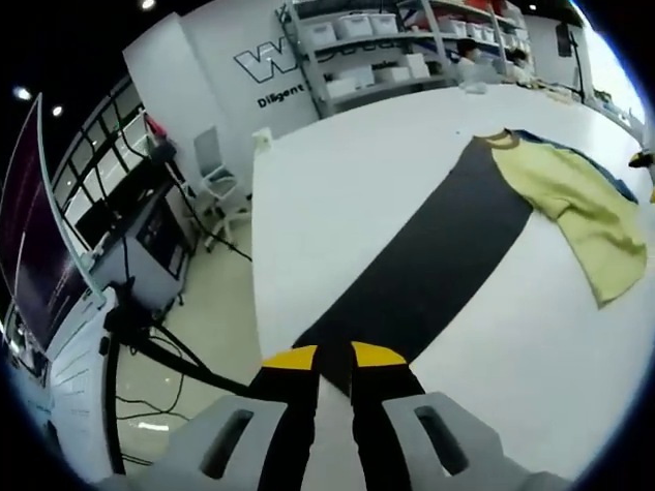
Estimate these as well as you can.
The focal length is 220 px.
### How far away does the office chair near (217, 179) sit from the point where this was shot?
166 centimeters

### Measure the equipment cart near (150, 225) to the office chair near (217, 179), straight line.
72 centimeters

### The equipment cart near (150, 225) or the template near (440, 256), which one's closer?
the template

